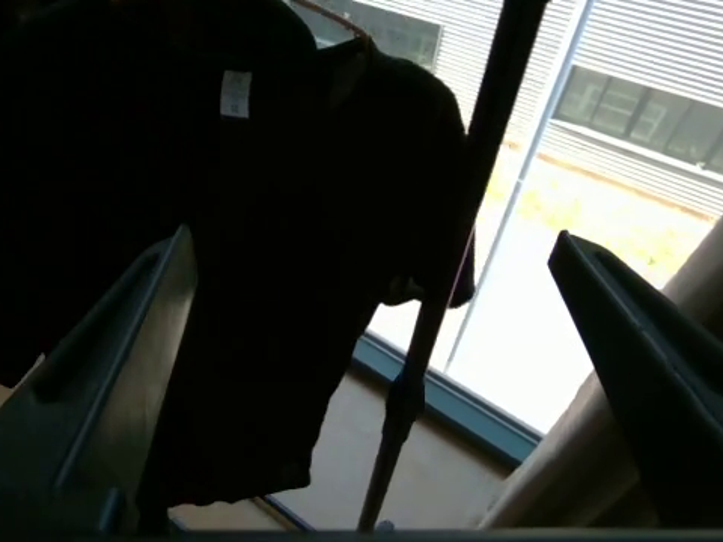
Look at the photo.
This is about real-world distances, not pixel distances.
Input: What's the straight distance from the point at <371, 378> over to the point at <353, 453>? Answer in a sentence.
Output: Going straight from the point at <371, 378> to the point at <353, 453> covers 0.23 m.
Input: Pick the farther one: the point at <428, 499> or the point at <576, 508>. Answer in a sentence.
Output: Comparing how far the point at <428, 499> and the point at <576, 508> are from the camera, the farther is the point at <428, 499>.
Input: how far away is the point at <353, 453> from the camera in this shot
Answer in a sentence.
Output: The point at <353, 453> appears at a camera distance of 1.21 m.
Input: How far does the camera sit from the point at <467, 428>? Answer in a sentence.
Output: The range from the camera to the point at <467, 428> is 1.32 m.
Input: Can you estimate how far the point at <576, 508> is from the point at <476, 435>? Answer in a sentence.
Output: The actual distance between the point at <476, 435> and the point at <576, 508> is close to 0.44 m.
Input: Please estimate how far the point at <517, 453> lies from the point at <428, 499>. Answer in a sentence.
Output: The Euclidean distance from the point at <517, 453> to the point at <428, 499> measures 0.26 m.
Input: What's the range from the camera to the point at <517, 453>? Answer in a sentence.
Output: The point at <517, 453> sits 1.28 m from the camera.
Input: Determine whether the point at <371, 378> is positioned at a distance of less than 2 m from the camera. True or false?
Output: true
